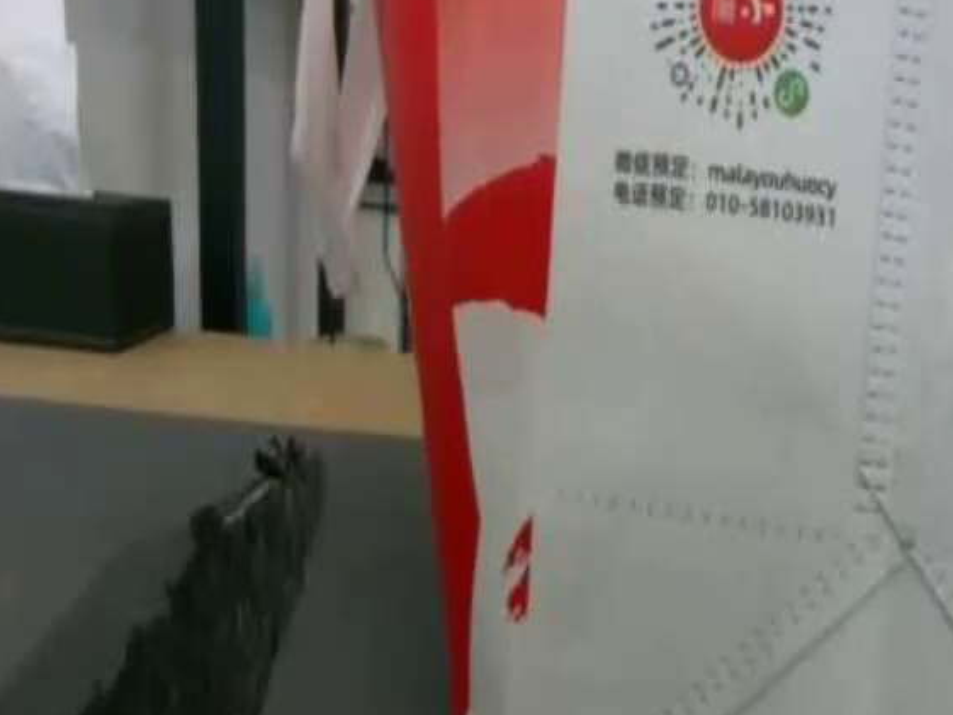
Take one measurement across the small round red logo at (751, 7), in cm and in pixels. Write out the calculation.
Physical size ≈ 2.1 cm
Edges: (699, 7), (783, 7)
Size in the image = 783 − 699 = 84 px
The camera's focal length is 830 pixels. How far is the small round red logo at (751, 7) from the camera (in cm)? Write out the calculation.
Distance from the camera = focal length × physical size / size in the image = 830 × 2.1 / 84 = 20.8 cm
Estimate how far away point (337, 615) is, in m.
0.374
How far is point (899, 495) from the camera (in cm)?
21.2
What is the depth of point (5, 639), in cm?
36.6
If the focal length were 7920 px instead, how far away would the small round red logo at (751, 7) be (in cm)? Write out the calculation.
Distance from the camera = focal length × physical size / size in the image = 7920 × 2.1 / 84 = 198.0 cm
